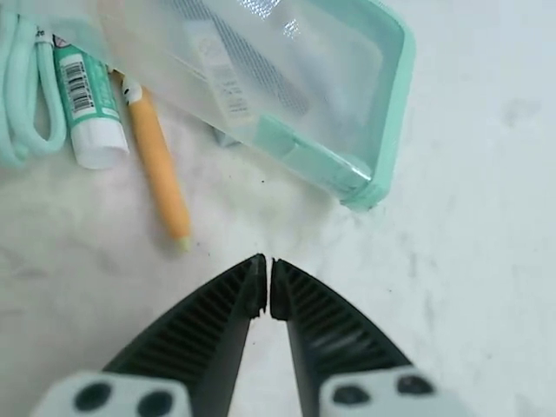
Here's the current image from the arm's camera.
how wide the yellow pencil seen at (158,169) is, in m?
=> 0.012 metres.
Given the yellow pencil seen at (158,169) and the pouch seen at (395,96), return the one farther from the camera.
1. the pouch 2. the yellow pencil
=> 1.
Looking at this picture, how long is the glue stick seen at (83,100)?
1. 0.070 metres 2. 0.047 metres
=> 2.
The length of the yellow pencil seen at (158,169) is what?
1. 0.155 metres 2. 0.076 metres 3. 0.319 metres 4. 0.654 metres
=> 2.
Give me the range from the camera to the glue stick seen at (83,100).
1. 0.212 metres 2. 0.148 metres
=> 2.
